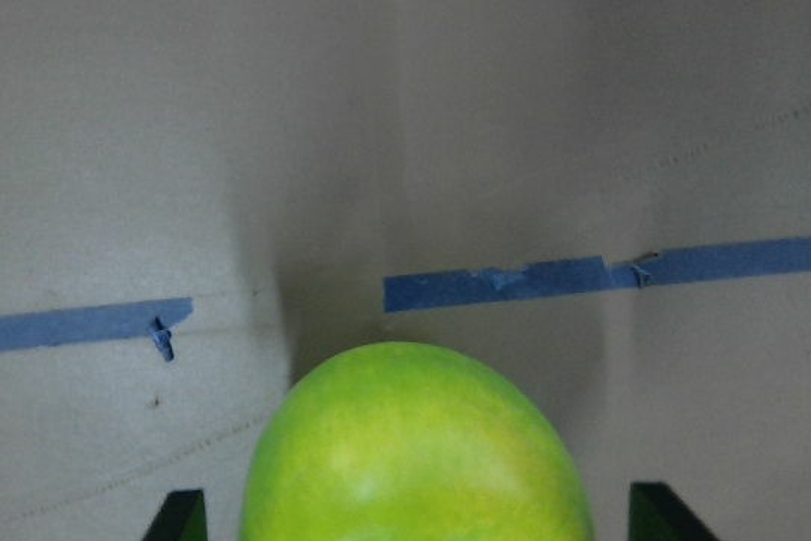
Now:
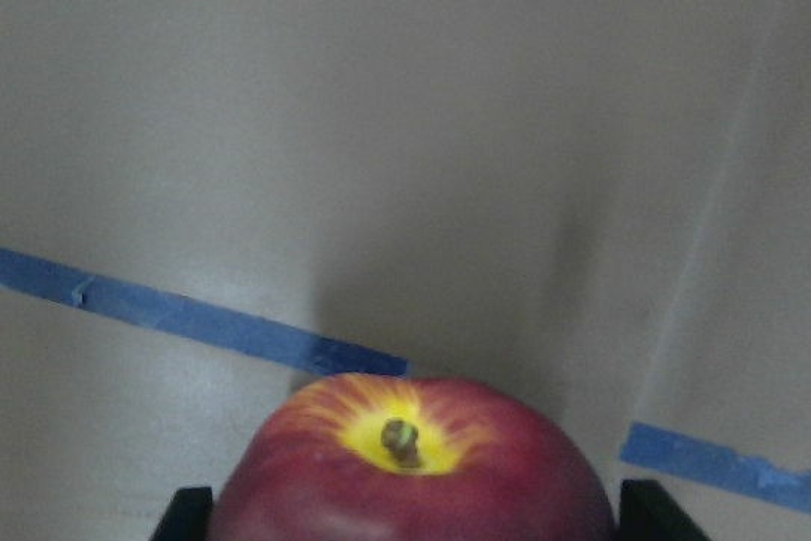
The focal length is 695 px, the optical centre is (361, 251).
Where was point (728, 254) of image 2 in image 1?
[397, 118]
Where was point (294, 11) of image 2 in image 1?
out of view
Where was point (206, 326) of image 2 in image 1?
[10, 336]
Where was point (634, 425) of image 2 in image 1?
[385, 280]
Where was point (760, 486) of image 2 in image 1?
[498, 289]
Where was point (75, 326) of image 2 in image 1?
out of view
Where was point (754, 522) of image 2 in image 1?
[505, 319]
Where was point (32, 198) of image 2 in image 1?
out of view
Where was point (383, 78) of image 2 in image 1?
[63, 72]
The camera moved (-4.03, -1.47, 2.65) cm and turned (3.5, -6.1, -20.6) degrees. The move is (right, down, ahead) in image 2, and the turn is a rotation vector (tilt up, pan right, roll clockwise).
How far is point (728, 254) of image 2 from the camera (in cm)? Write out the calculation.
Same point in image 1: (397, 118)
Lens distortion: small
Without the rotation = (397, 118) rotated by (-3.5, 6.1, 20.6) degrees = (507, 194)
Disparity in x = 507 - 728 = -221 px
Pixels from centre = 507 - 361 = 146 px
Depth = (focal length * move right - pixels from centre * move ahead) / disparity = (695 * (-4.03) - 146 * 2.65) / (-221) = (-2800.85 - 386.9) / (-221) = -3187.75 / (-221) = 14.4 cm
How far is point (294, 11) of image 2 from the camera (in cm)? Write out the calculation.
Same point in image 1: out of view, so can't triangulate
Estimated depth ~ 14.9 cm
